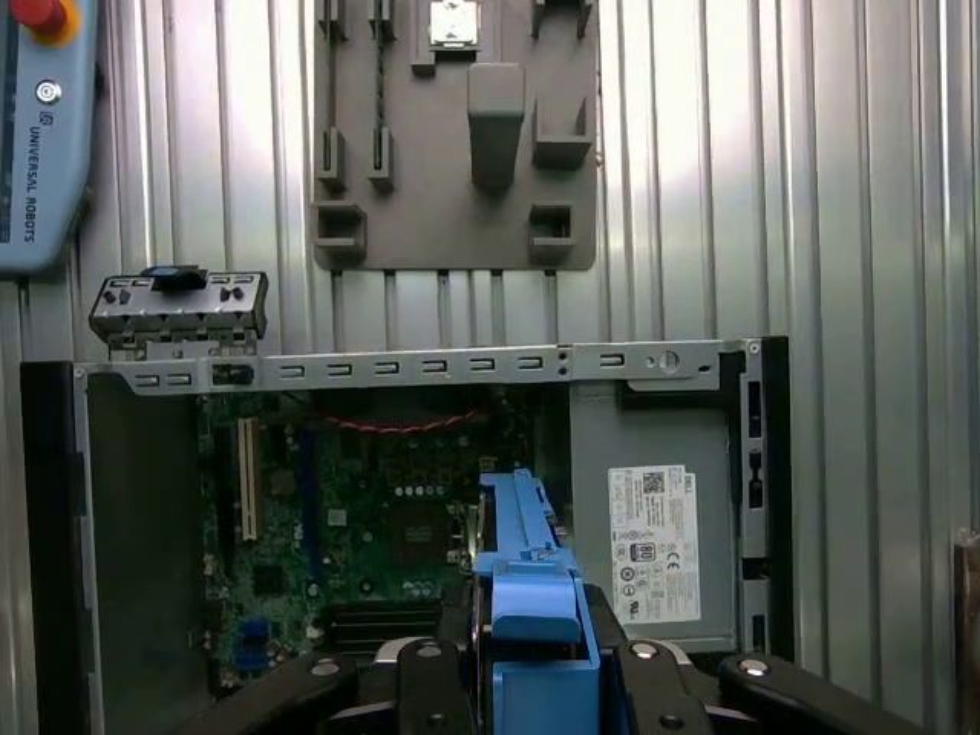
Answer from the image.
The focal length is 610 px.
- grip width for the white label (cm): 4
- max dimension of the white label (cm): 8
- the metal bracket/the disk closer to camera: disk
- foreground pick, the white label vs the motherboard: white label
